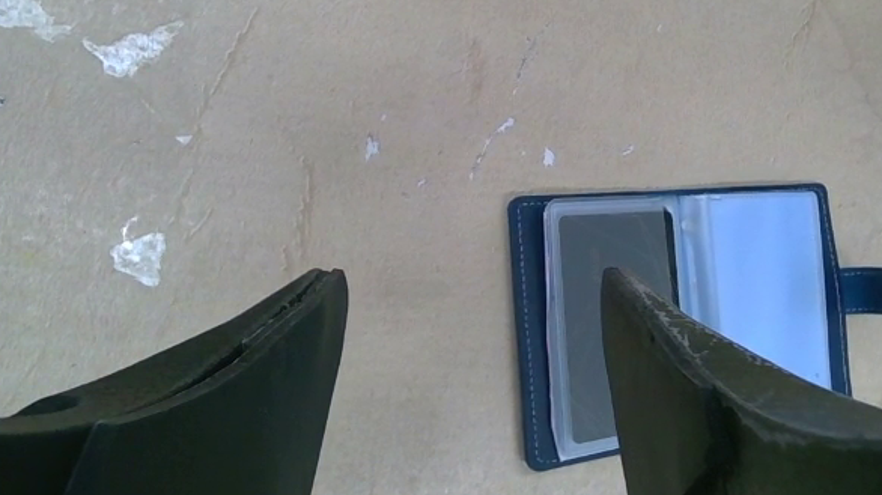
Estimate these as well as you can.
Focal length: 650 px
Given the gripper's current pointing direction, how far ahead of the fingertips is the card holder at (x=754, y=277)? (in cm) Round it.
7 centimetres
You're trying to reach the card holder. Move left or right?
right
